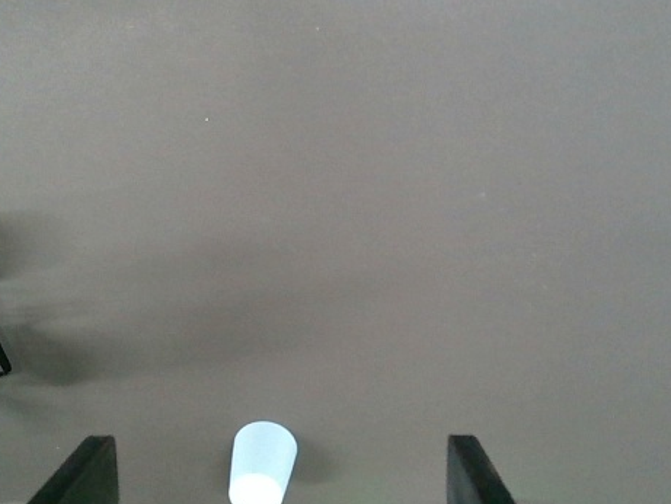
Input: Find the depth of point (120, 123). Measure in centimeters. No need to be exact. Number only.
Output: 55
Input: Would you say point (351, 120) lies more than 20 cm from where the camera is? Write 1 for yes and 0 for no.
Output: 1
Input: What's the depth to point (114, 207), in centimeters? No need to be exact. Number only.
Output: 58
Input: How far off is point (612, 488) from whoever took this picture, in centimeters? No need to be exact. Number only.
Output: 70
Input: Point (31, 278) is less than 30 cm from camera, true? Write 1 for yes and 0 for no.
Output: 0
